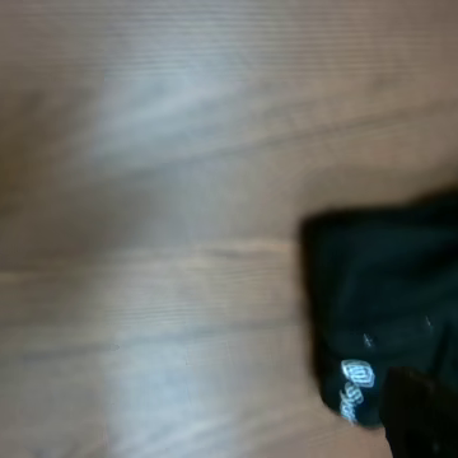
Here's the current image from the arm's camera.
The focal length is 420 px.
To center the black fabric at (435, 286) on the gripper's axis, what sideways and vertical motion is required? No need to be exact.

19cm to the right, 11cm down.

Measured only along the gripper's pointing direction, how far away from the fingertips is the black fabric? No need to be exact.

19cm.

